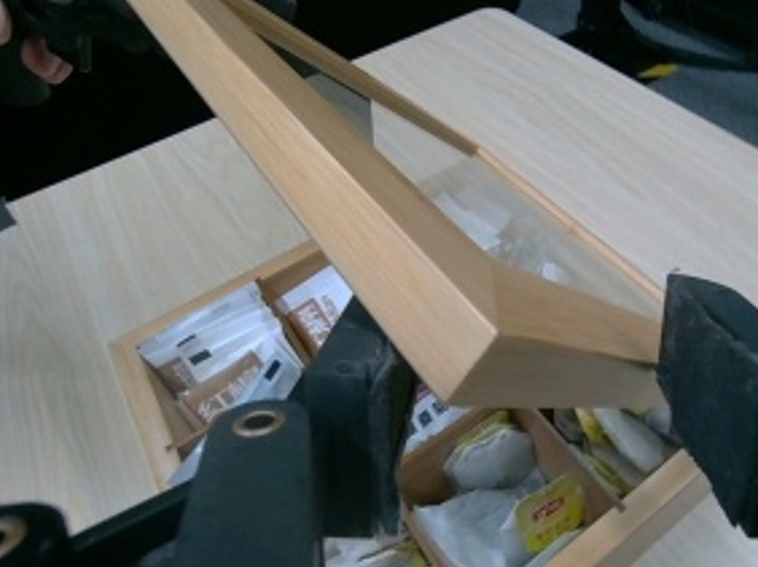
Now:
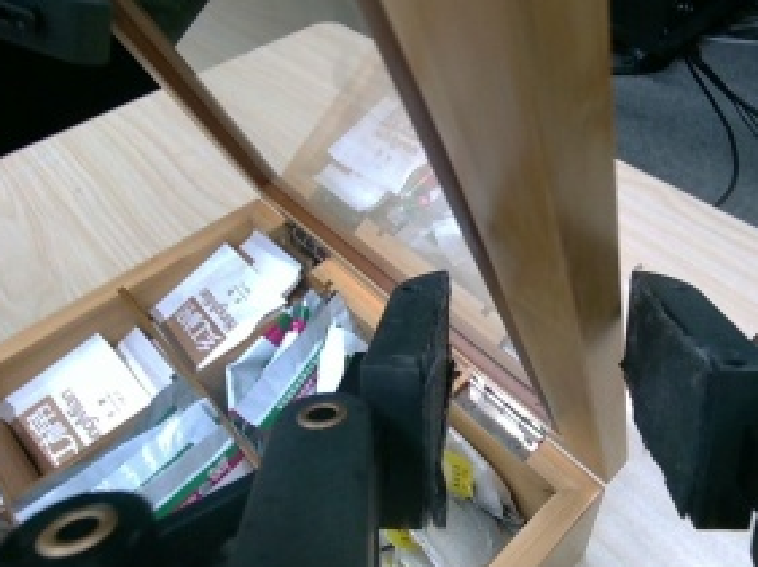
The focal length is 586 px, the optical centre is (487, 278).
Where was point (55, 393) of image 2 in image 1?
[317, 297]
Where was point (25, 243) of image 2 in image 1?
[254, 183]
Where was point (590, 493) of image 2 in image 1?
hidden
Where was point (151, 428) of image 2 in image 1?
hidden
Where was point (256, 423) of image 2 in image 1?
hidden
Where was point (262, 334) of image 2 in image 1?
hidden
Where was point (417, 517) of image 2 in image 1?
on the gripper
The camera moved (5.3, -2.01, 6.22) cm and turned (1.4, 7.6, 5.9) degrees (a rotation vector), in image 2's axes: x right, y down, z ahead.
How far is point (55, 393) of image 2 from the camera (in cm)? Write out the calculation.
In image 1: (317, 297)
Lens distortion: small
With the camera's turn undone = (317, 297) rotated by (-1.4, -7.6, -5.9) degrees = (232, 335)
Shift in x = 232 - 55 = 177 px
Pixels from centre = 232 - 487 = -255 px
Depth = (focal length * move right - pixels from centre * move ahead) / shift = (586 * 5.3 - (-255) * 6.22) / 177 = (3105.8 - (-1586.1)) / 177 = 4691.9 / 177 = 26.5 cm
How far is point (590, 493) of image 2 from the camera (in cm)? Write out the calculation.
In image 1: hidden, so can't triangulate
Estimated depth: about 20.3 cm
